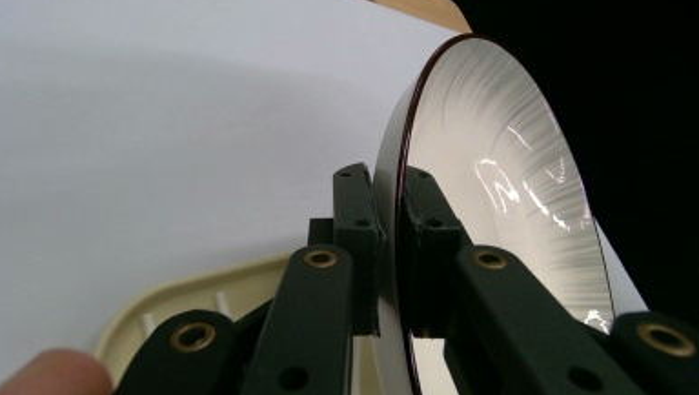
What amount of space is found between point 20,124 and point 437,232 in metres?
0.168

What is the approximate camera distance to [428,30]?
43.7 cm

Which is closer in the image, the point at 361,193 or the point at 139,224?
the point at 361,193

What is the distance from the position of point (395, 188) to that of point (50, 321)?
0.128 m

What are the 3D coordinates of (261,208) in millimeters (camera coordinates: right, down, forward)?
(-46, 6, 206)

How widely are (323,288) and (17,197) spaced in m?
0.141

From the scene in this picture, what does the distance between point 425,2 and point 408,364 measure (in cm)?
54.4

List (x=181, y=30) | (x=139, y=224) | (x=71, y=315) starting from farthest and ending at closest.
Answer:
(x=181, y=30) → (x=139, y=224) → (x=71, y=315)

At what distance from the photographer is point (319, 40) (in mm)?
304

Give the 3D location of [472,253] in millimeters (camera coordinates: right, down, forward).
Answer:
(24, 11, 77)

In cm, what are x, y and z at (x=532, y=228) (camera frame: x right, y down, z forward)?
(9.6, 1.6, 20.9)

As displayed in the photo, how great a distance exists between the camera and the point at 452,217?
85 millimetres

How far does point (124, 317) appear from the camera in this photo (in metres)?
0.136

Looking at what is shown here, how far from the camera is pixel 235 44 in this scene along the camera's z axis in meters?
0.245

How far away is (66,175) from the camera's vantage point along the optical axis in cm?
15.5

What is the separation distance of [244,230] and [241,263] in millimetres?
17

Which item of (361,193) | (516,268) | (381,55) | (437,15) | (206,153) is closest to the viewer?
(516,268)

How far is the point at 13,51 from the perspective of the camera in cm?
16.1

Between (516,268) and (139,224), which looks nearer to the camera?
(516,268)

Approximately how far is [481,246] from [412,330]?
24mm

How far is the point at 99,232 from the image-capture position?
0.154 meters

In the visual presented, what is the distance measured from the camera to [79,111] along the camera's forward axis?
0.168m

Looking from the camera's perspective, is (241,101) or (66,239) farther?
(241,101)
